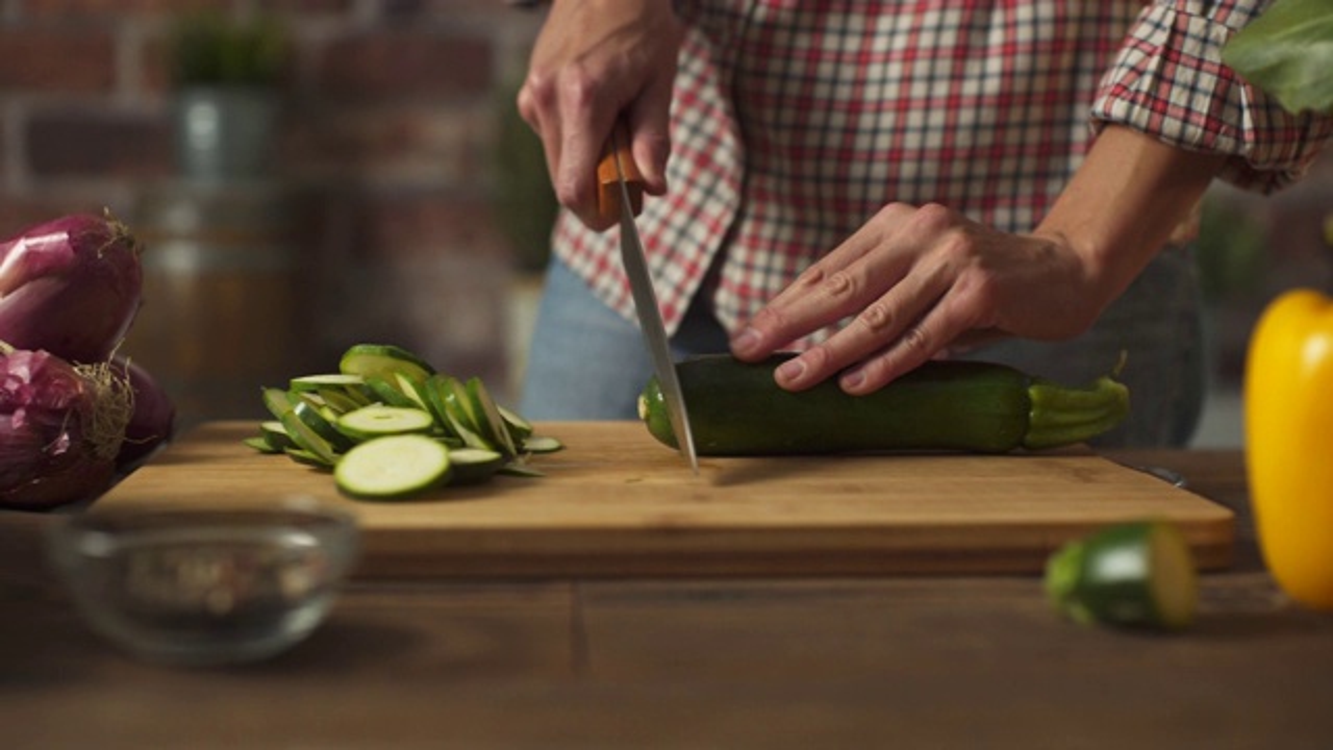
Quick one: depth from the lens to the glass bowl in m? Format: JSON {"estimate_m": 1.00}
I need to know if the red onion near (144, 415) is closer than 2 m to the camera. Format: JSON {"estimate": true}
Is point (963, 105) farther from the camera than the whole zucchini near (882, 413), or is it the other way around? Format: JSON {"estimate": "point (963, 105)"}
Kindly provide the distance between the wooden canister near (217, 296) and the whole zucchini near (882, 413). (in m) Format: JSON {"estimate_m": 1.16}
